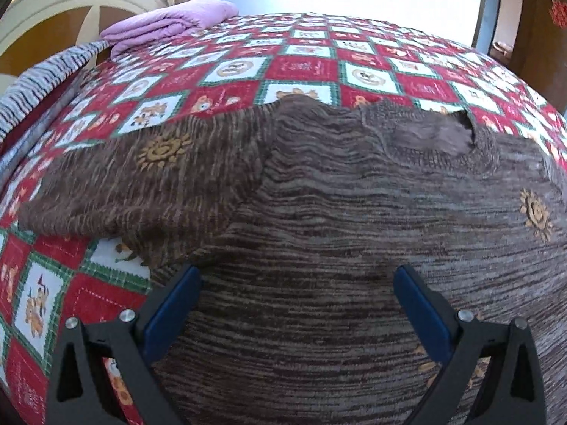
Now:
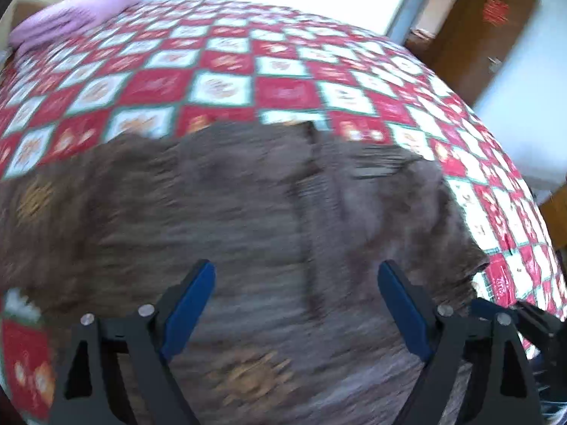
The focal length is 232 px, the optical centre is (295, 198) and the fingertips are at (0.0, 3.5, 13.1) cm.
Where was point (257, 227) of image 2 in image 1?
[450, 190]
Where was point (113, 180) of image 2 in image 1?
[288, 132]
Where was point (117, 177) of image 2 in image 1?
[293, 129]
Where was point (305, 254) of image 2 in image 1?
[497, 219]
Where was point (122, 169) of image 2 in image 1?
[298, 123]
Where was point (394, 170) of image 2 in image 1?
[535, 157]
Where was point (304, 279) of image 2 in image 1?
[499, 243]
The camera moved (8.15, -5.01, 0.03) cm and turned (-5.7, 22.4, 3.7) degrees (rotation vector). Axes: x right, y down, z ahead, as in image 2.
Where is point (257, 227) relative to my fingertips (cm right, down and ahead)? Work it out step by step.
Same point in image 1: (450, 190)
Lens distortion: too large to triangulate
Depth ≈ 17.7 cm
Right of the camera = (x − centre x) × depth / focal length = (257 − 295) × 17.7 / 232 = -2.9 cm
Down from the camera = (y − centre y) × depth / focal length = (227 − 198) × 17.7 / 232 = 2.2 cm
From the fingertips = (right, down, depth) − fingertips = (-2.9, 2.2, 17.7) − (0.0, 3.5, 13.1) = (-2.9, -1.3, 4.6) cm
Is that point where the fingertips would close? no
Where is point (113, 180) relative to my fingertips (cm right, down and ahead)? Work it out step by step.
Same point in image 1: (288, 132)
Lens distortion: noticeable, but triangulation still works here
With the camera's turn undone = (288, 132) rotated by (5.7, -22.4, -3.7) degrees = (183, 102)
Parallax in y = 102 − 180 = -78 px
Pixels from centre = 102 − 198 = -96 px
Depth = (focal length × move down − pixels from centre × move ahead) / parallax = (232 × (-5.01) − (-96) × 0.03) / (-78) = (-1162.32 − (-2.88)) / (-78) = -1159.44 / (-78) = 14.9 cm
Right of the camera ≈ -15.1 cm
Down from the camera ≈ -1.5 cm
From the fingertips = (right, down, depth) − fingertips = (-15.1, -1.5, 14.9) − (0.0, 3.5, 13.1) = (-15.1, -5.0, 1.8) cm
Is that point where the fingertips would close? no
